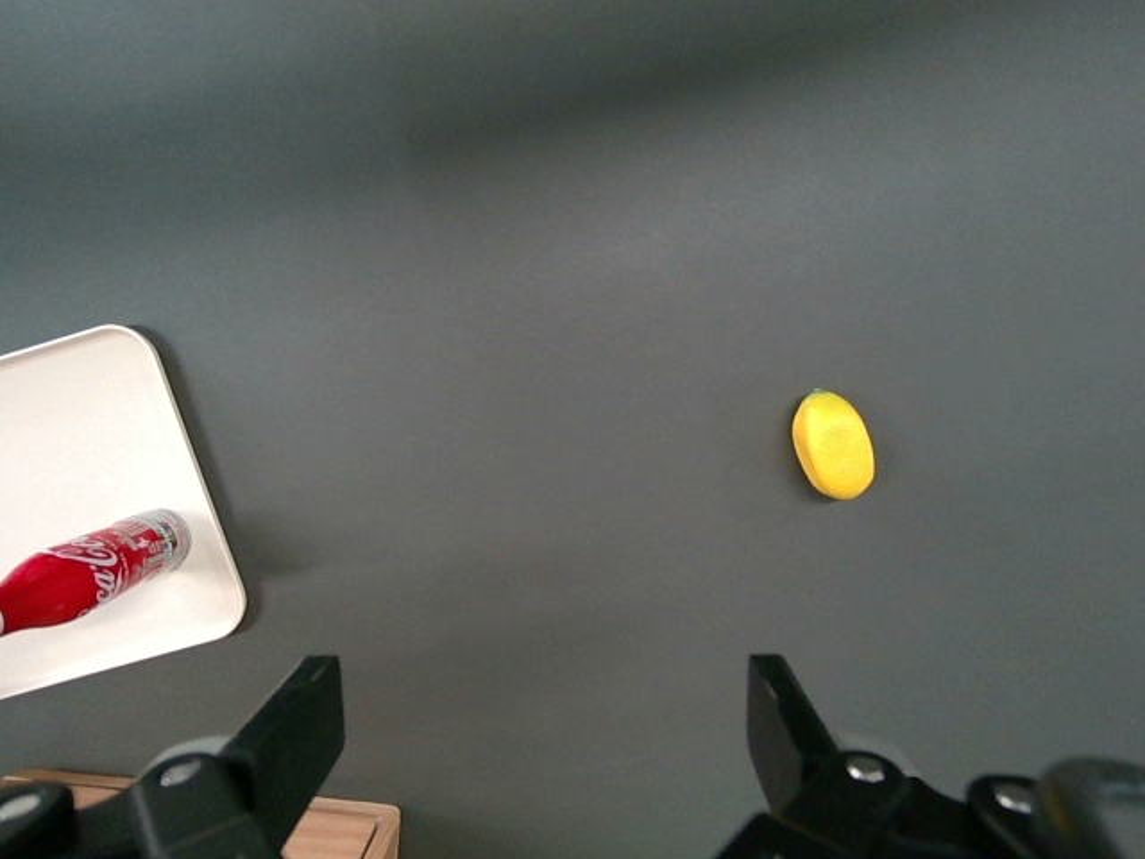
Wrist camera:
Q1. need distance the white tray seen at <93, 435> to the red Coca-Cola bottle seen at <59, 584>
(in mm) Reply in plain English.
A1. Roughly 183 mm in a straight line.

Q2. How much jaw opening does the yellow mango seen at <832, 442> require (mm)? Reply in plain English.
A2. Around 52 mm across.

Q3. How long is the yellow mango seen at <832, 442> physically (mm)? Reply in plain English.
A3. Maybe 82 mm.

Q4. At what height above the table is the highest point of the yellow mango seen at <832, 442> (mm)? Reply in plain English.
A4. It reaches 42 mm.

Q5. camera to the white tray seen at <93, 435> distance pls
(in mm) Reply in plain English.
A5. Roughly 536 mm from the viewpoint.

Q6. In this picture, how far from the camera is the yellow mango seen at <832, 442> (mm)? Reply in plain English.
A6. It's about 496 mm away.

